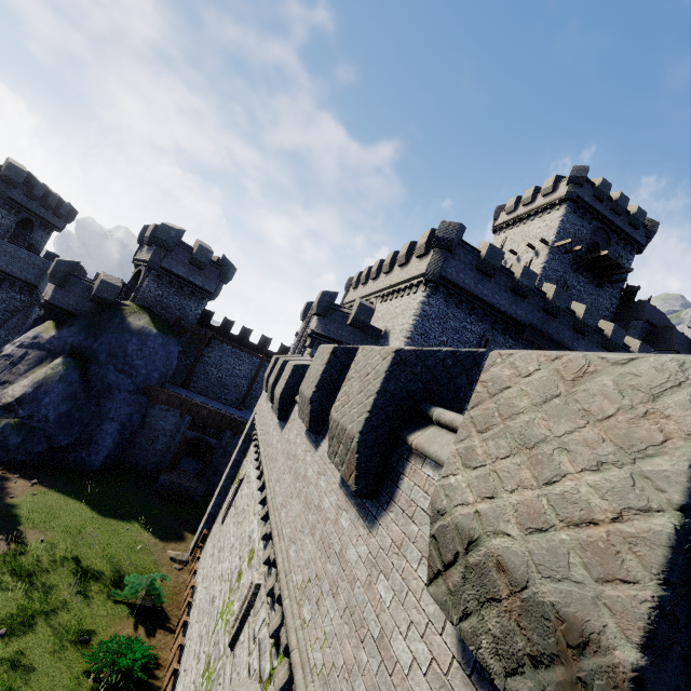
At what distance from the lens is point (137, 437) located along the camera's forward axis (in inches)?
960

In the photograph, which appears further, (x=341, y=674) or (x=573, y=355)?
(x=341, y=674)

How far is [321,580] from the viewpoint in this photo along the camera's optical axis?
4.43 metres

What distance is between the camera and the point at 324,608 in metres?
4.07

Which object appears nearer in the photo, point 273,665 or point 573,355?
point 573,355

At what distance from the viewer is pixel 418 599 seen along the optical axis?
2854mm

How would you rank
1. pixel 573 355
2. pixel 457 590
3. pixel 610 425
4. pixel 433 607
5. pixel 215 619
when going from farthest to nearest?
pixel 215 619 > pixel 433 607 > pixel 457 590 > pixel 573 355 > pixel 610 425

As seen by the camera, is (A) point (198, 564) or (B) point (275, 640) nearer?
(B) point (275, 640)

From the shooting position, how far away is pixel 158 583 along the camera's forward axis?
1437cm

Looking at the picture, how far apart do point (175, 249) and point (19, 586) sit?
73.8 feet

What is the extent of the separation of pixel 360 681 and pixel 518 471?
8.74 ft

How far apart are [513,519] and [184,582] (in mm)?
19494

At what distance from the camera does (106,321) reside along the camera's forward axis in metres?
24.8

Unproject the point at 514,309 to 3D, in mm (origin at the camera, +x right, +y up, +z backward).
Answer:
(11439, 2449, -23391)

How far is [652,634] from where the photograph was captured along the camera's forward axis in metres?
1.20

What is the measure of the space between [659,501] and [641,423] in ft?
1.04

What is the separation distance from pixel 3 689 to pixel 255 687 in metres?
9.81

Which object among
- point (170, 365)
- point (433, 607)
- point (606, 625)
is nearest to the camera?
point (606, 625)

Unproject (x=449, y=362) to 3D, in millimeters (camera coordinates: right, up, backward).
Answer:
(1324, -213, -4391)

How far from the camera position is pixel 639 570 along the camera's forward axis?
4.19ft

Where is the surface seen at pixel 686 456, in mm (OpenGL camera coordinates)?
(1283, -417, -1302)

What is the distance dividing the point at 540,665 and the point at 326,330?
81.3 feet

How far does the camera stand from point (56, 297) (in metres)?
25.1
